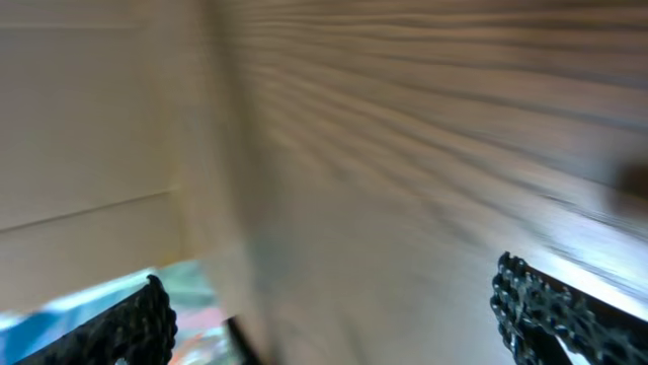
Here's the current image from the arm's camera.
> Which one is farther, camera-wise: pixel <299, 321> or pixel <220, 201>?
pixel <220, 201>
> distance from camera to pixel <181, 280>? I need it in mm. Leave out the unit.
960
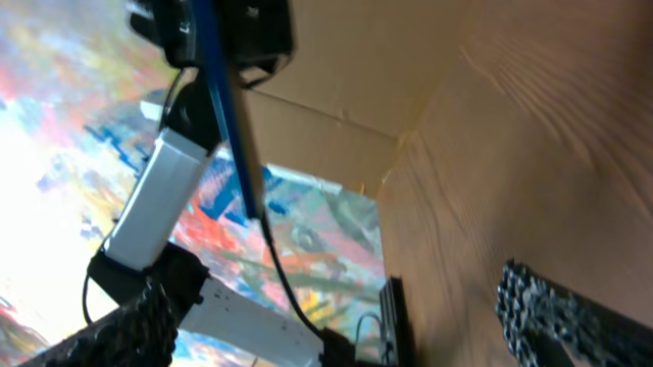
> Which one is farther, camera-wise: pixel <423, 290> or pixel <240, 250>?
pixel <240, 250>
> distance from camera to pixel <275, 203>? I need it in mm. Leave out the unit.
1077
